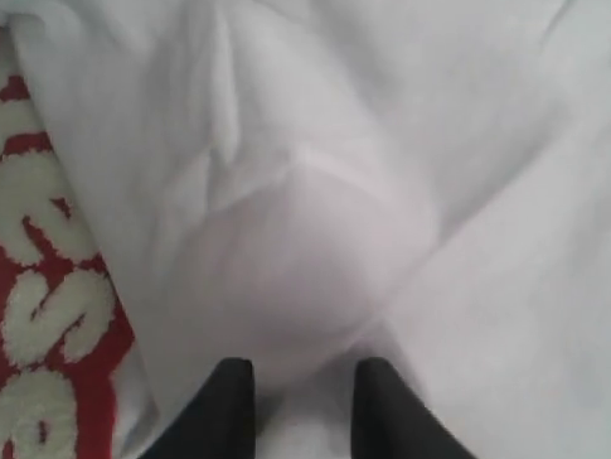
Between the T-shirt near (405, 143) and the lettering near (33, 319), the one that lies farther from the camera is the lettering.
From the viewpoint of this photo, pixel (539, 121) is 15.3 centimetres away.
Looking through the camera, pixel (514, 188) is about 15.4 centimetres away.
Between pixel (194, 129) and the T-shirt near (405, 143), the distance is 5.8 centimetres.
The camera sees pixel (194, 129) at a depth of 17.2 centimetres.
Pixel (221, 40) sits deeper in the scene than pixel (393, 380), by 6.4 centimetres.
